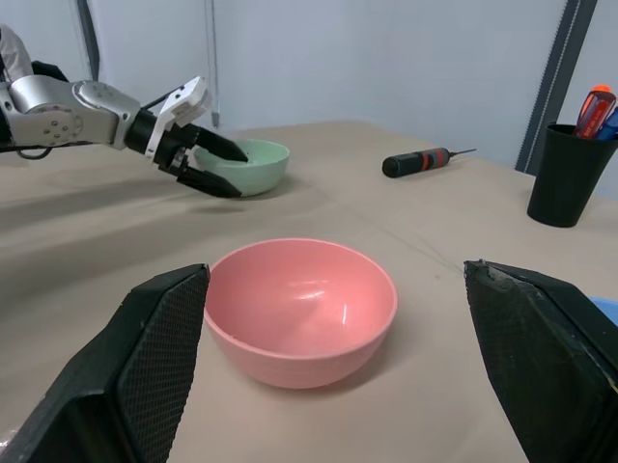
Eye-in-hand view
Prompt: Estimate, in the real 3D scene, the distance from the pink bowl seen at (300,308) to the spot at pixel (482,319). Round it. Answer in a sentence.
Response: The actual distance between the pink bowl seen at (300,308) and the spot at pixel (482,319) is close to 0.22 metres.

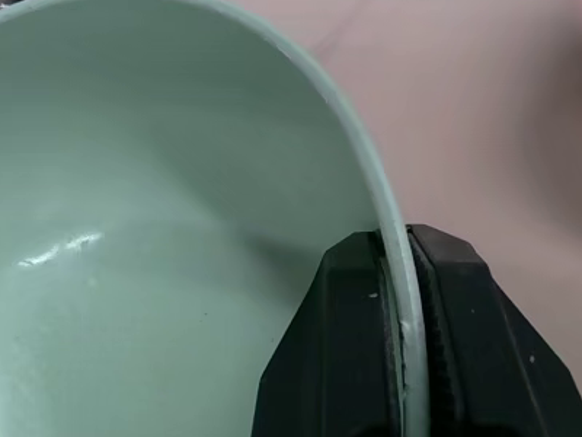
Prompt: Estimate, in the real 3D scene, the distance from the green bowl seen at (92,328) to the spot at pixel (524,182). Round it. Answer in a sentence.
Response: The actual distance between the green bowl seen at (92,328) and the spot at pixel (524,182) is close to 0.16 metres.

